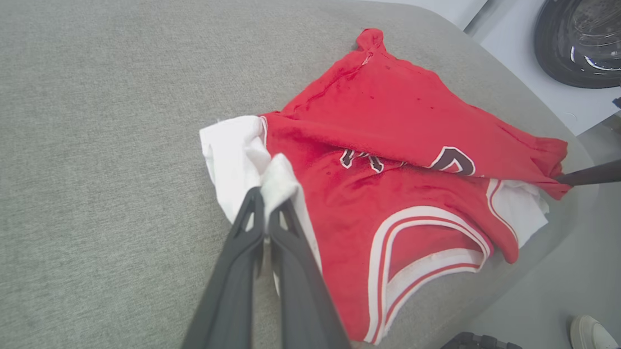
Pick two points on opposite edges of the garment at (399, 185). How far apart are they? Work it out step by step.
Actual size: about 23.7 cm
Opposite edges: (329, 70), (452, 272)
Apparent size = sqrt((452 - 329)^2 + (272 - 70)^2) = 237 px
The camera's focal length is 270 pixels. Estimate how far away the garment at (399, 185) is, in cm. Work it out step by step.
Distance = focal length * actual size / apparent size = 270 * 23.7 / 237 = 27.0 cm
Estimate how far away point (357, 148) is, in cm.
24.4
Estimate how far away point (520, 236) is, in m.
0.274
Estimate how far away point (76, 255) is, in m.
0.165
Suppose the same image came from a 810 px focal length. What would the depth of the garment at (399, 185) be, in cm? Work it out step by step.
Distance = focal length * actual size / apparent size = 810 * 23.7 / 237 = 81.0 cm
